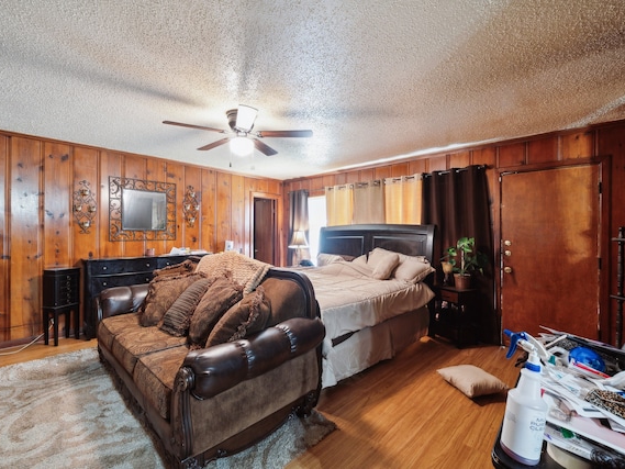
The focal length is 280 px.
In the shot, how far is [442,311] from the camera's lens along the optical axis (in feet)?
12.0

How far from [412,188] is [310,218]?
90.5 inches

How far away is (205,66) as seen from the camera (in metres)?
1.92

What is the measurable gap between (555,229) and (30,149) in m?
6.28

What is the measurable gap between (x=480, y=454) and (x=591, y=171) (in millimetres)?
3071

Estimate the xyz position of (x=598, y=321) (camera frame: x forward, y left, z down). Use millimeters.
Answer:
(2988, -2974, 904)

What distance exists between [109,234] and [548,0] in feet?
16.4

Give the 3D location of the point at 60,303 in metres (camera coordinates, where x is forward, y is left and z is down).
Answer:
(3.35, 3.03, 0.83)

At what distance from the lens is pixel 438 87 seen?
223 centimetres

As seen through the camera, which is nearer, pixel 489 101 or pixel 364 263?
pixel 489 101

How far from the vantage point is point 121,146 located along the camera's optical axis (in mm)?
3798

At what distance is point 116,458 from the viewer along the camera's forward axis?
1.64 meters

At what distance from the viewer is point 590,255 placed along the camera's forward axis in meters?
3.03

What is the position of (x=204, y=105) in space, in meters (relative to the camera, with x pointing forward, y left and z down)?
(2.50, 0.96, -1.15)

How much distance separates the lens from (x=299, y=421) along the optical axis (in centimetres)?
202

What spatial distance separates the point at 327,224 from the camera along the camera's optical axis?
5.46 m

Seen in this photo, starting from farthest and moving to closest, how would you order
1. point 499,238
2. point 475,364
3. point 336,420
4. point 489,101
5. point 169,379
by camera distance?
point 499,238 > point 475,364 > point 489,101 > point 336,420 > point 169,379

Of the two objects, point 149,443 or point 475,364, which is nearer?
point 149,443

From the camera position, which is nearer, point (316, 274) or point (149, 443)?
point (149, 443)

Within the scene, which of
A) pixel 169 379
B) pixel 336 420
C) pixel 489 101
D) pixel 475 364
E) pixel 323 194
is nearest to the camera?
pixel 169 379

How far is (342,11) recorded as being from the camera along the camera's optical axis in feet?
4.74

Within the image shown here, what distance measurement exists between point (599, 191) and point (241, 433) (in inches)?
157

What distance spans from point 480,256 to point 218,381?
11.2ft
